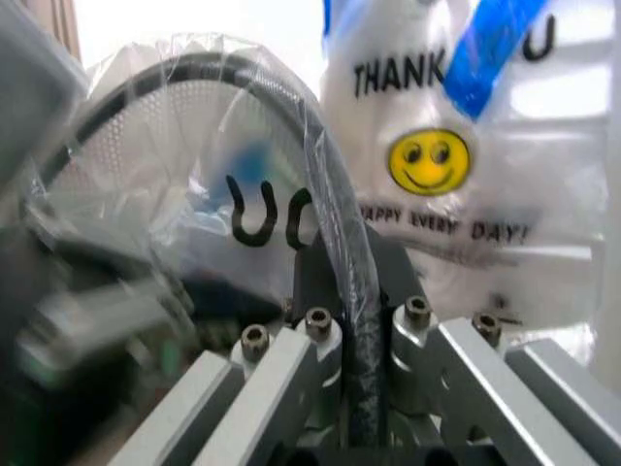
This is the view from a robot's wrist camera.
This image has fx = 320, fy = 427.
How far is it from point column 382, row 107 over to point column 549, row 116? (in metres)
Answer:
0.18 m
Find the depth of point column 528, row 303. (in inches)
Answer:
13 in
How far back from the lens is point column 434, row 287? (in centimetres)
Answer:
39 cm
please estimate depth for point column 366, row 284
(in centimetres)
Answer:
10 cm
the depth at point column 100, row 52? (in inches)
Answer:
27 in
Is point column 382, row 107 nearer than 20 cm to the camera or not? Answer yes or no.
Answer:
no
